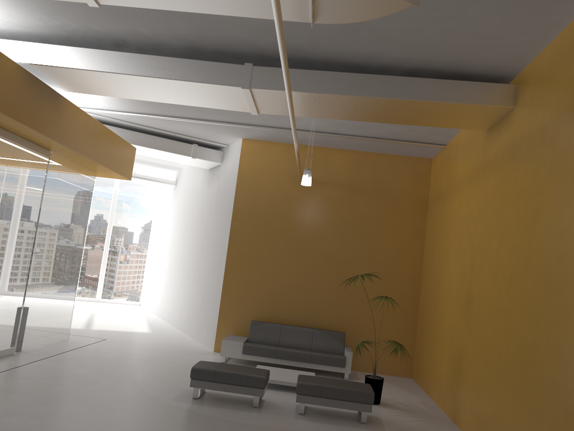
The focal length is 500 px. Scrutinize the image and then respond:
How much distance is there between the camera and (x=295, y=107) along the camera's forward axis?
6.79 meters

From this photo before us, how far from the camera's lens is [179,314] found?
12875 millimetres

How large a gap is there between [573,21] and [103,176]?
8.66 metres

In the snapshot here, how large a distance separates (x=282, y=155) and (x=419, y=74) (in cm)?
461

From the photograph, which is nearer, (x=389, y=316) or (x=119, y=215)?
(x=389, y=316)

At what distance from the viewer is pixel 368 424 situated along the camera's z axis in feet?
20.9

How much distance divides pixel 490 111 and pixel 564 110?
1556mm

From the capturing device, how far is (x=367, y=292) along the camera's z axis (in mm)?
10154

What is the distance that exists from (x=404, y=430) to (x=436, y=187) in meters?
4.90

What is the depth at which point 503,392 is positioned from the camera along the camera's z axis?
5.40 m

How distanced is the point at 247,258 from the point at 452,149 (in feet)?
15.0

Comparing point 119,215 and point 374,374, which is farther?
point 119,215

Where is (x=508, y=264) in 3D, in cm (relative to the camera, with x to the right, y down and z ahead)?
(252, 55, 567)

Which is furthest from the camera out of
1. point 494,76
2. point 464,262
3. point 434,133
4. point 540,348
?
point 434,133

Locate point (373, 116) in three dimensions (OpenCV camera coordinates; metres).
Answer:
(1.19, -1.36, 6.85)

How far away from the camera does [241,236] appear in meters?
10.4

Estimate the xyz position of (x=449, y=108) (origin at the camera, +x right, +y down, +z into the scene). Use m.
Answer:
(2.04, -1.35, 6.24)

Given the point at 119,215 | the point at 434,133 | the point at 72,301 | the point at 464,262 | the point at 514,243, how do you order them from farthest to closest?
the point at 119,215, the point at 72,301, the point at 434,133, the point at 464,262, the point at 514,243

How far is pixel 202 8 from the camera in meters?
4.60

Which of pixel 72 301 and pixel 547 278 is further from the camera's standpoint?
pixel 72 301

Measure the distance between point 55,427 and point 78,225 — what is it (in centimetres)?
513

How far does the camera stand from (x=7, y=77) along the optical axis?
6.13 meters

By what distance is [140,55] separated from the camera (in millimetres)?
6360
